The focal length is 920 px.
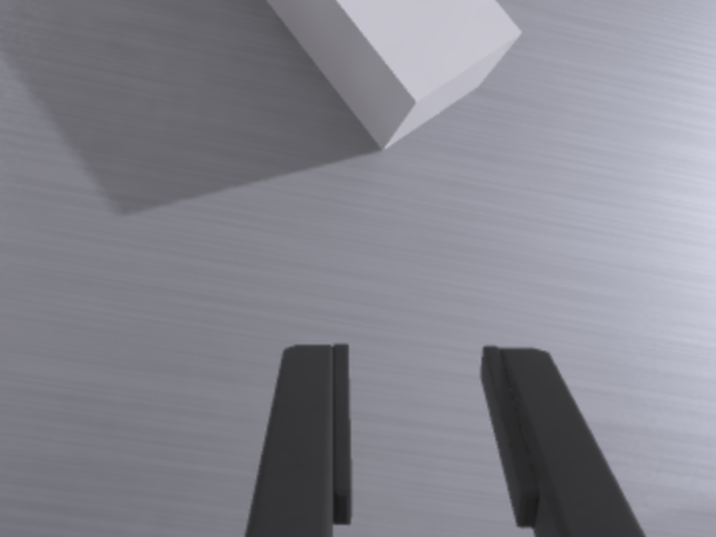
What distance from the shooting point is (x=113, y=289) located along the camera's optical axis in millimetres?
198

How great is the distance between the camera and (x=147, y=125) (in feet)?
0.686

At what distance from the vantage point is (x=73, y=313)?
195mm

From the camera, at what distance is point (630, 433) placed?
8.58 inches

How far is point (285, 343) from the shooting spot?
20.4cm

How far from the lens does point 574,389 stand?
21.7cm

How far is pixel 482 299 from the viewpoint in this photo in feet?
0.714

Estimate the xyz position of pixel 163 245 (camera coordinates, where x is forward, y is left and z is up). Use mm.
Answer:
(203, 43, 5)

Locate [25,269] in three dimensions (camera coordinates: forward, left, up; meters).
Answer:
(0.194, 0.071, 0.000)

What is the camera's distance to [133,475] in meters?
0.189

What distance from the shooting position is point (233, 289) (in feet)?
0.670
